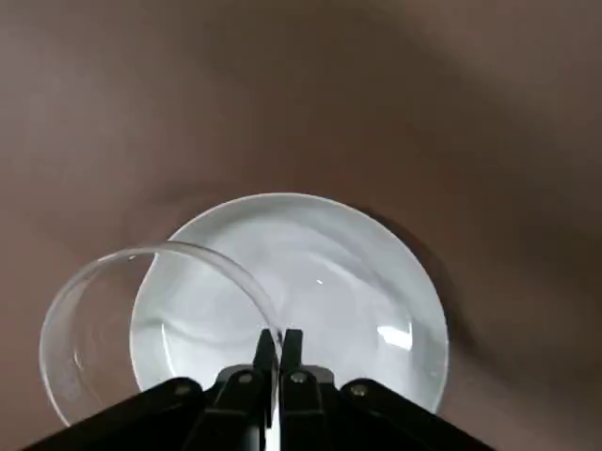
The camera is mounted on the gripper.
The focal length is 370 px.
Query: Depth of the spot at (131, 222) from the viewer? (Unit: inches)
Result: ~8.9 inches.
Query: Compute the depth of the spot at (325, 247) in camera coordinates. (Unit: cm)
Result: ~20.9 centimetres.
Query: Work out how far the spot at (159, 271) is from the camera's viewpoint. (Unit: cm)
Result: ~20.2 centimetres.
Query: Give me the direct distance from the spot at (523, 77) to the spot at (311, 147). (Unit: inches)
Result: ~4.8 inches.
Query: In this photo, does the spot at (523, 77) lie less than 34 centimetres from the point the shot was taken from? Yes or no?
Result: Yes.
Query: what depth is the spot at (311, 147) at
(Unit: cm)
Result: ~21.2 centimetres.
